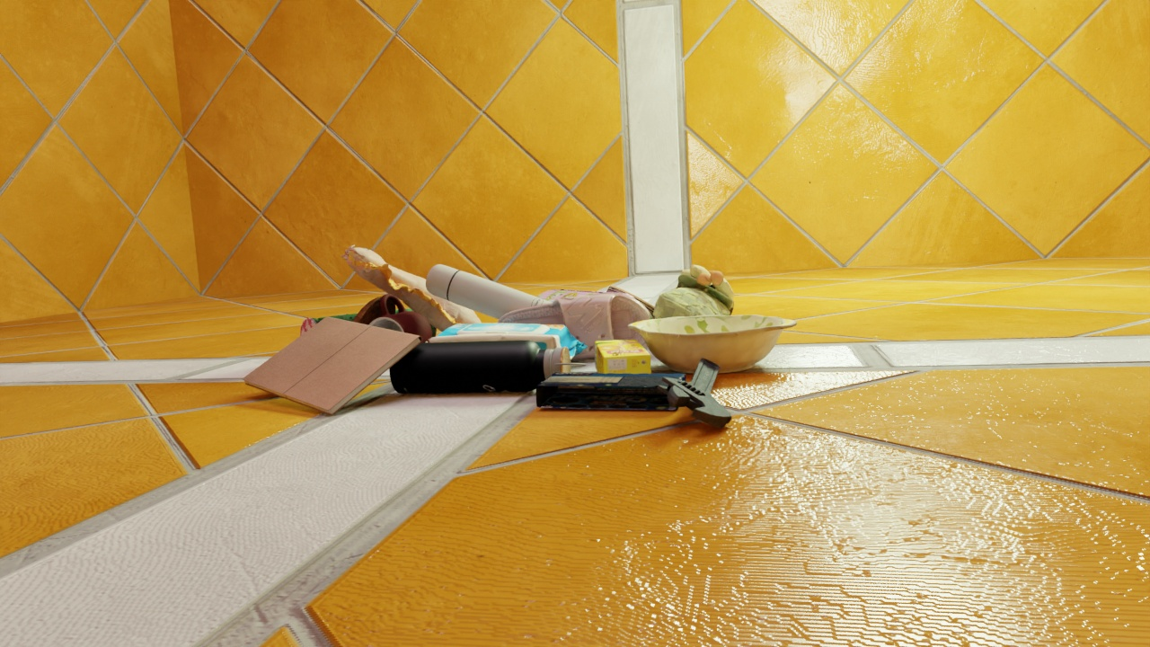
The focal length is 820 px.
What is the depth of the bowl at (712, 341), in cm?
106.9
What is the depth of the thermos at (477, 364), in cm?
98.0
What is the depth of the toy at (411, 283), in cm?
132.9
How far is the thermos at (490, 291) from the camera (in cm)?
127.2
